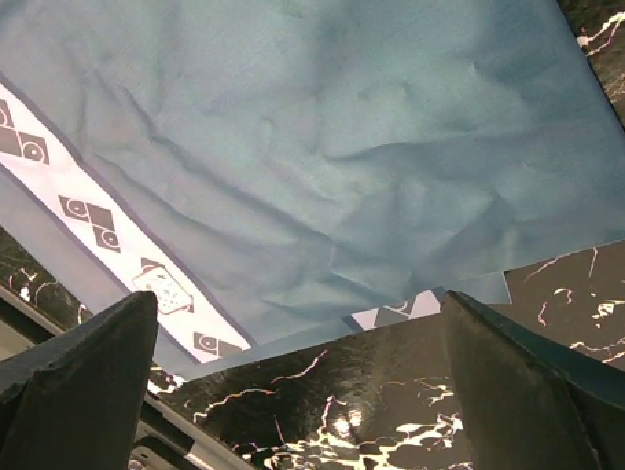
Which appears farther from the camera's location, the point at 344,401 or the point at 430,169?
the point at 344,401

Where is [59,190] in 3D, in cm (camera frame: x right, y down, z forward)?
(-13.0, -2.3, 27.2)

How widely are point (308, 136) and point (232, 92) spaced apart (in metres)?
0.034

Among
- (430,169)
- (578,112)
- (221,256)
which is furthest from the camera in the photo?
(221,256)

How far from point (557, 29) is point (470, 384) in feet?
0.362

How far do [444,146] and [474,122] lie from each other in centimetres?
1.4

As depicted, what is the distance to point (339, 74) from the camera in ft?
0.628

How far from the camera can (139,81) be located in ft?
0.715

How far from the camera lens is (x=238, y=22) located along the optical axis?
0.624 ft

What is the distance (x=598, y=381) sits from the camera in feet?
0.274

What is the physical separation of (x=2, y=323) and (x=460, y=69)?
353 mm

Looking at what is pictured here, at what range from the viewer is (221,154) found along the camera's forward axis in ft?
0.748

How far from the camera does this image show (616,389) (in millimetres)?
80

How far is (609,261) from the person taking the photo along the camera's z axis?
8.09 inches

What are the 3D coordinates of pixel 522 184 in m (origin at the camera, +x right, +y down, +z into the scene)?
(0.076, -0.018, 0.197)

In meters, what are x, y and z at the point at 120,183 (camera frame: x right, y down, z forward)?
(-0.093, -0.025, 0.256)

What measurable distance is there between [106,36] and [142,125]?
0.127ft

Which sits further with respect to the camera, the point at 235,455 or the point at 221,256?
the point at 235,455

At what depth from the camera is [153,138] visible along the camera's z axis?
0.767 feet

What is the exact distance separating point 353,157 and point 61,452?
0.150 meters

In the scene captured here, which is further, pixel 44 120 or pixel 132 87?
pixel 44 120

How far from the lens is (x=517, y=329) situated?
11.2 centimetres

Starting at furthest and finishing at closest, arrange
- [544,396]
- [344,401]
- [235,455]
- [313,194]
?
[235,455] → [344,401] → [313,194] → [544,396]
